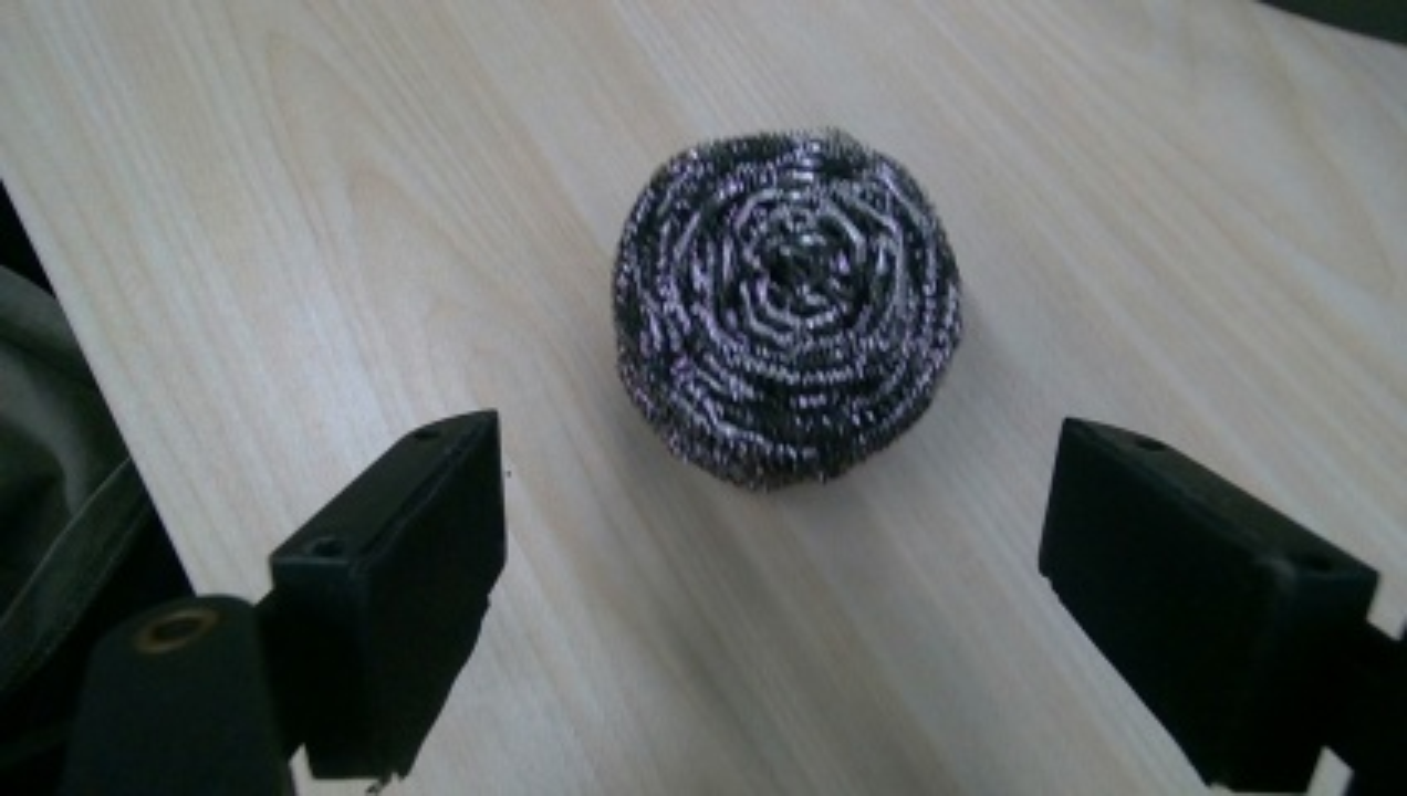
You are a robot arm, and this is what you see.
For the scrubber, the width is 6 cm.
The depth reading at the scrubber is 11 cm.
